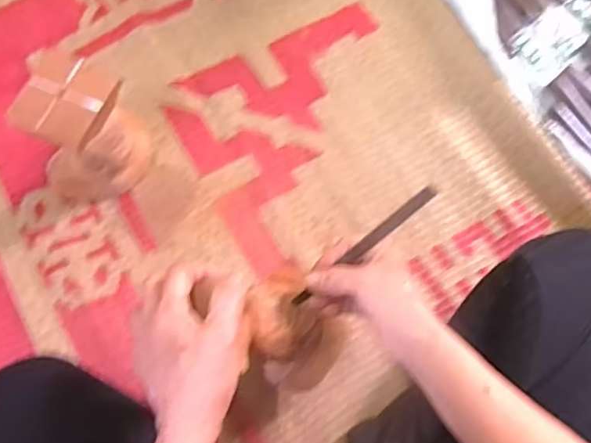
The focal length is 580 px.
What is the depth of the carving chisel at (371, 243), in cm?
50.8
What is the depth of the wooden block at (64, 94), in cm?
51.8
